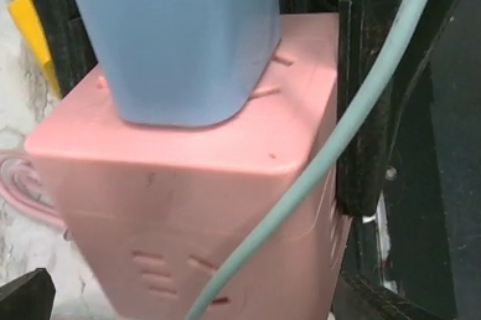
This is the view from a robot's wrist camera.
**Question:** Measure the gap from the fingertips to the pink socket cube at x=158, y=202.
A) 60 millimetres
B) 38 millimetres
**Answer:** A)

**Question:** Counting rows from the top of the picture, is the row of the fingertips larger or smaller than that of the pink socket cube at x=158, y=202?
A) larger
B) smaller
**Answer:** A)

